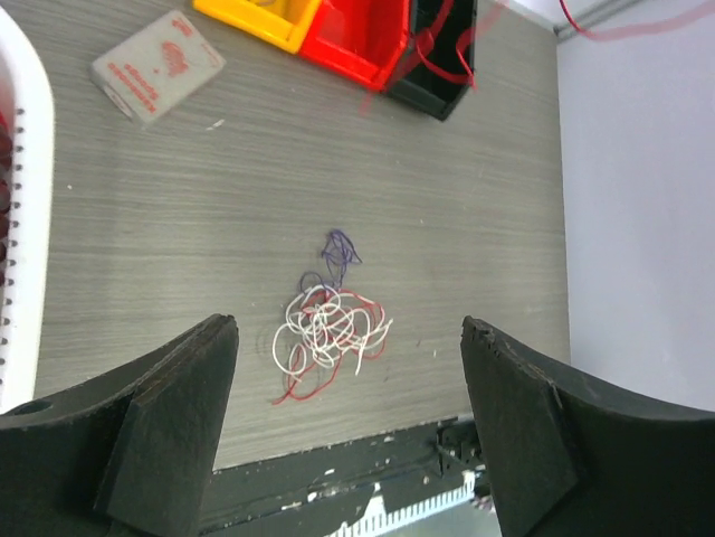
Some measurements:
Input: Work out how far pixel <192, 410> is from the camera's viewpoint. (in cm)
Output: Looks like 10.7 cm.
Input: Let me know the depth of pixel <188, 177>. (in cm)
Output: Roughly 46.3 cm.
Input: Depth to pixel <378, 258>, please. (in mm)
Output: Approximately 595 mm.
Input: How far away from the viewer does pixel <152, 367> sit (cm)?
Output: Depth: 9.5 cm.
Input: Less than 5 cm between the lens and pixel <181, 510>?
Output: no
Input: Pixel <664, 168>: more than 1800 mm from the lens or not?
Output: no
